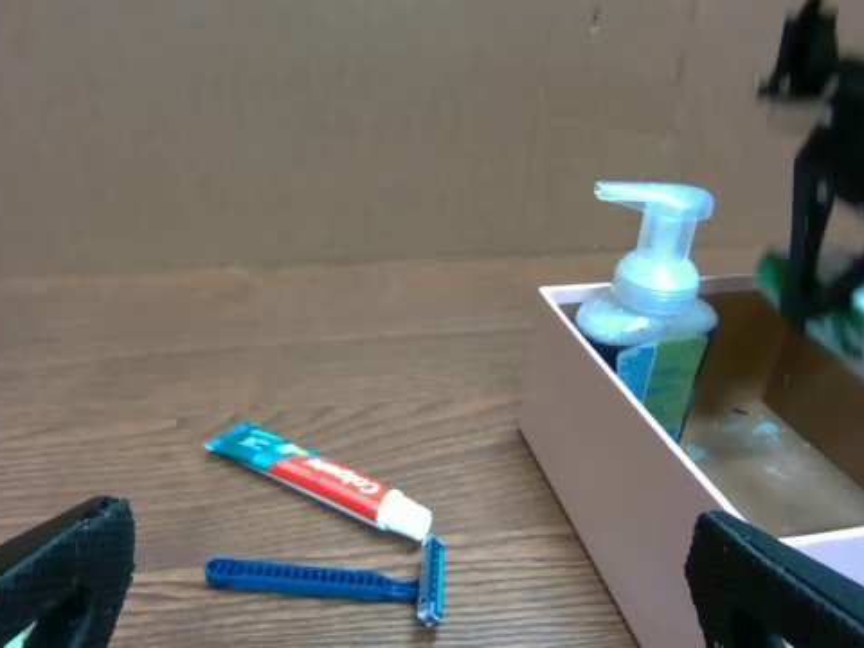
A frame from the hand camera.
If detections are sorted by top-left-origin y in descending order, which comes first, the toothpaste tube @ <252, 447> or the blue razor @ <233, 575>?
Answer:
The blue razor
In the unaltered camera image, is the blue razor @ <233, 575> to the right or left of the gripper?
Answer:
Left
